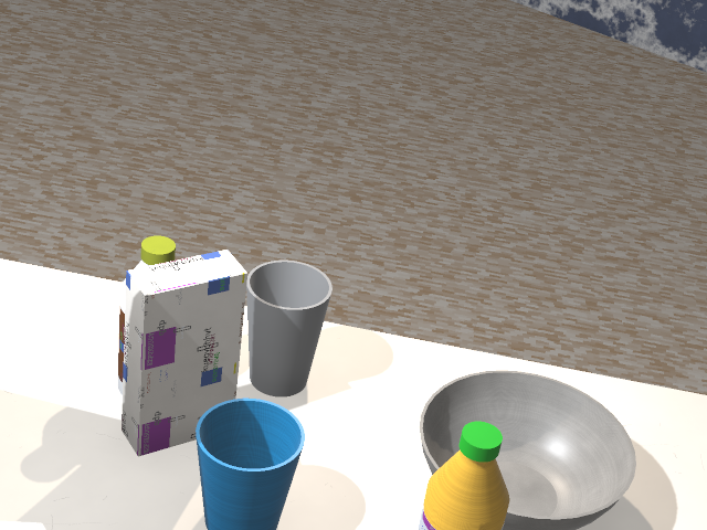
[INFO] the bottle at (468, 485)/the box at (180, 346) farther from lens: box
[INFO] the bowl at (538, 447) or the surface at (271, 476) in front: surface at (271, 476)
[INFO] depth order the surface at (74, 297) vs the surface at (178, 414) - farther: surface at (74, 297)
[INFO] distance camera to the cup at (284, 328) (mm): 1185
